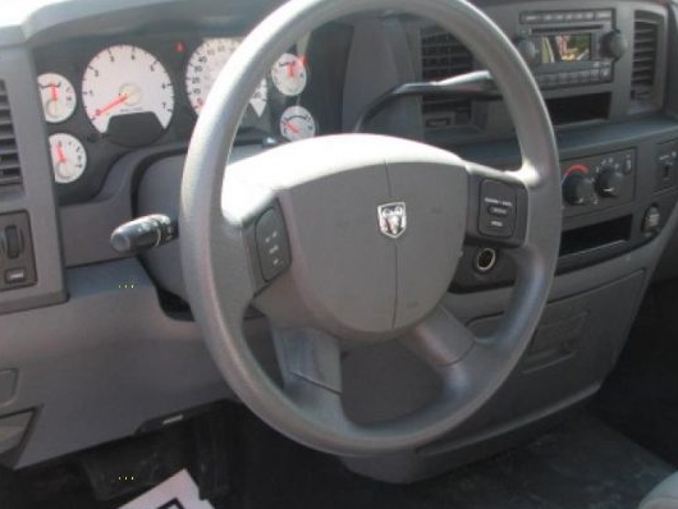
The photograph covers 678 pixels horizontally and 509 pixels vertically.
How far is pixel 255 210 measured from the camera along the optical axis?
1.26m

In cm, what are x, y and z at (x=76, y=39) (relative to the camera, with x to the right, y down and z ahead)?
(-40, -33, 154)

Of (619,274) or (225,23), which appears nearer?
(225,23)

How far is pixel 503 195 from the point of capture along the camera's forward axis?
1482mm

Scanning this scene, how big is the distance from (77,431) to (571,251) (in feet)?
3.34

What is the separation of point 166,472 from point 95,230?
667 millimetres

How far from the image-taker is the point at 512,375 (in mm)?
2185

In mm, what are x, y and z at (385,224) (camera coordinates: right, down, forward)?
(61, -39, 1327)

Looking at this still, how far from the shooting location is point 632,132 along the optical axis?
6.93 ft

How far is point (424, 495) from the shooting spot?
2315mm

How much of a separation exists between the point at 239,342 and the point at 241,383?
0.05m

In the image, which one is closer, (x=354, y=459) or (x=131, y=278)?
(x=131, y=278)

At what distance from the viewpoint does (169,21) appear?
1.59 m

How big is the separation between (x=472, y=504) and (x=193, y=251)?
1.32 meters

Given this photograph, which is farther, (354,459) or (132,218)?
(354,459)

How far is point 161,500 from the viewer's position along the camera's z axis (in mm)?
2045

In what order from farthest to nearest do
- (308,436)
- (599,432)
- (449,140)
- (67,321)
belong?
(599,432) > (449,140) > (67,321) > (308,436)

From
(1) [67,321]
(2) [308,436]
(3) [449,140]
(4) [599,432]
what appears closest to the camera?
(2) [308,436]

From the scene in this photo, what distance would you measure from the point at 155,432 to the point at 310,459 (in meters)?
0.38

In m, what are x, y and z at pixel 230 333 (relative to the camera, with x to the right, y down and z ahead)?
(-0.13, 0.09, 1.22)

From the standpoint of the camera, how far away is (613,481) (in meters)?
2.42

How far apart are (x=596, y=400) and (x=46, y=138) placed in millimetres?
1758

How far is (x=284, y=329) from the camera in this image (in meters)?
1.38
